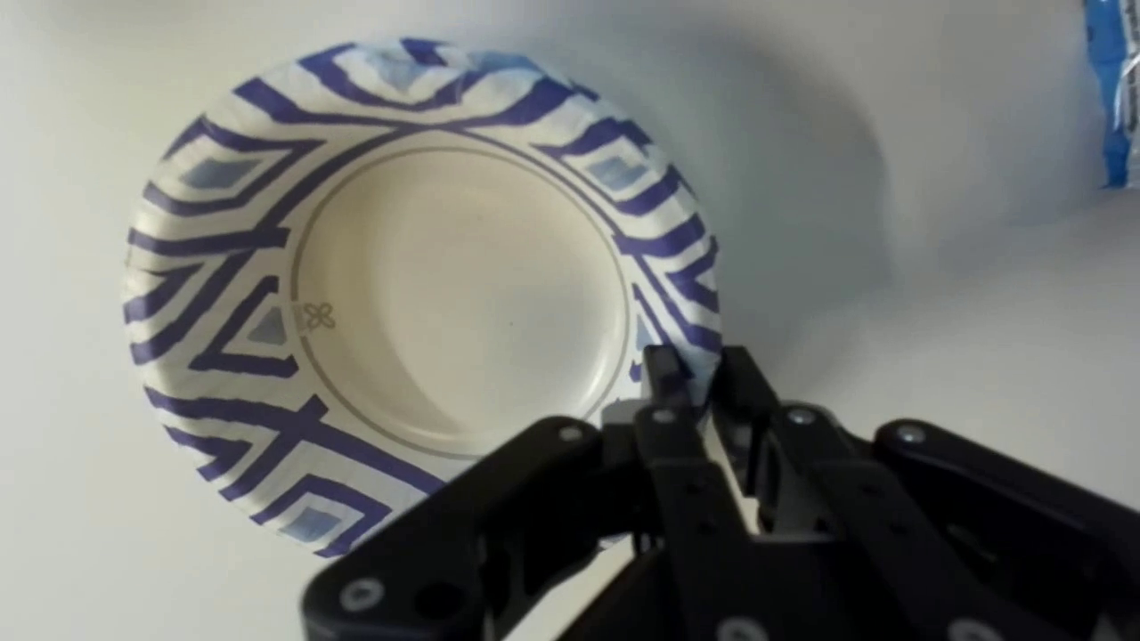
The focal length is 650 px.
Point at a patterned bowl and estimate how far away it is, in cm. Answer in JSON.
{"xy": [421, 241], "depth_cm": 18.3}
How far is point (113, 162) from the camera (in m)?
0.185
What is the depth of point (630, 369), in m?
0.184
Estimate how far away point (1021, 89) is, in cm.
17.0
